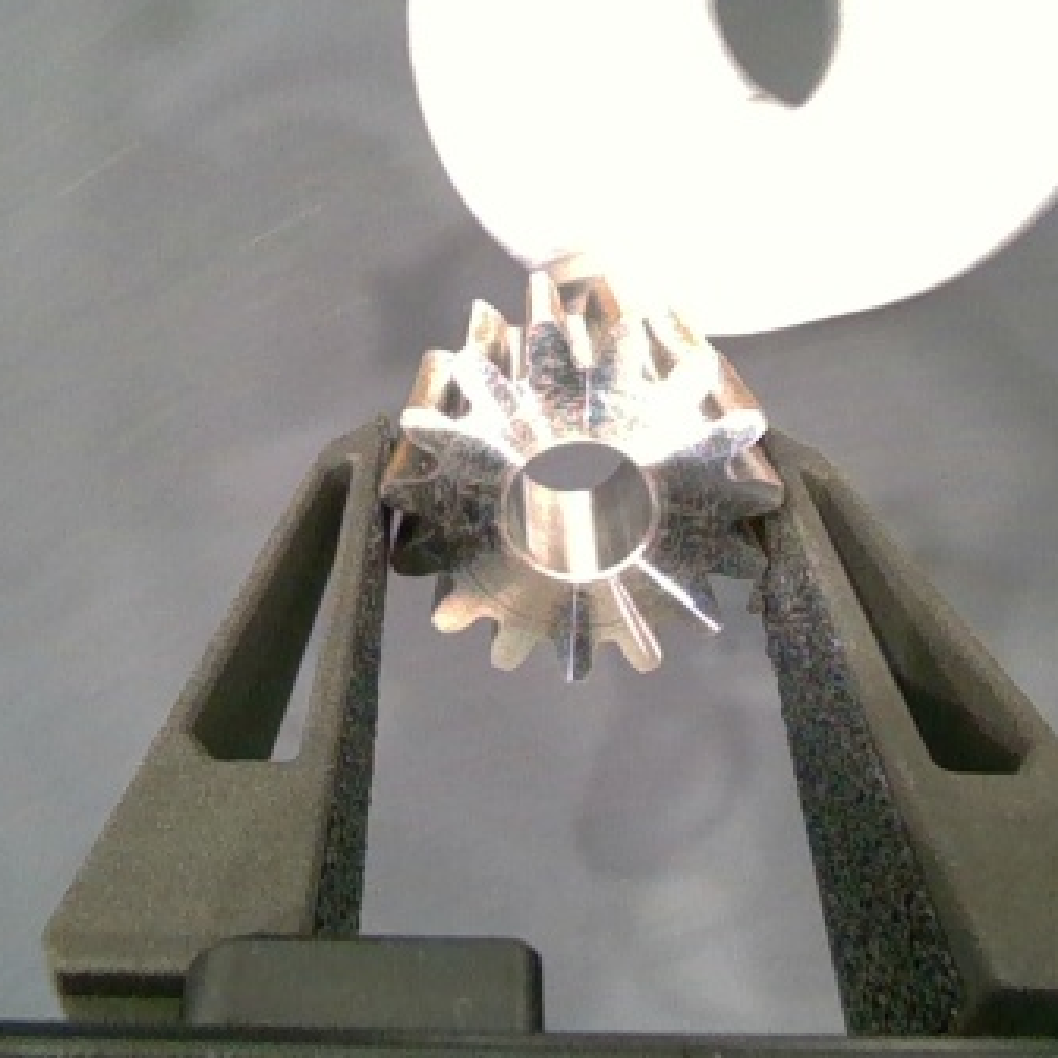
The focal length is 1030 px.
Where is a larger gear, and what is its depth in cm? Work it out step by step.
Location: (568, 552)
Endpoints: (494, 658), (668, 312)
Apparent size = sqrt((668 - 494)^2 + (658 - 312)^2) = 387 px
Actual size ≈ 4.3 cm
Depth = focal length * actual size / apparent size = 1030 * 4.3 / 387 = 11.4 cm
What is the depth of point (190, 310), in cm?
23.5
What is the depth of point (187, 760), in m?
0.075
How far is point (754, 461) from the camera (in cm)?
10.7
